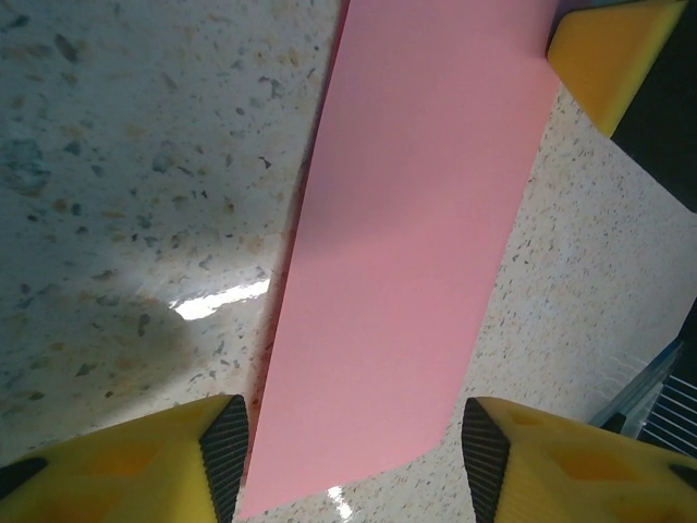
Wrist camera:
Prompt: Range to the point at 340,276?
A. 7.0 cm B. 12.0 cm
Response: B. 12.0 cm

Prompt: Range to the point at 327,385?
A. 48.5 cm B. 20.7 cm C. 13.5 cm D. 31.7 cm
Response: C. 13.5 cm

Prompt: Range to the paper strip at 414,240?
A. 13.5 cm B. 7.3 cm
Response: A. 13.5 cm

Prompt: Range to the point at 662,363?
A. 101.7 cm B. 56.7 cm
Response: B. 56.7 cm

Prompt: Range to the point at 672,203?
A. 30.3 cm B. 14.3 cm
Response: A. 30.3 cm

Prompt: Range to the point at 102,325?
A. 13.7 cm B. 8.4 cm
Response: B. 8.4 cm

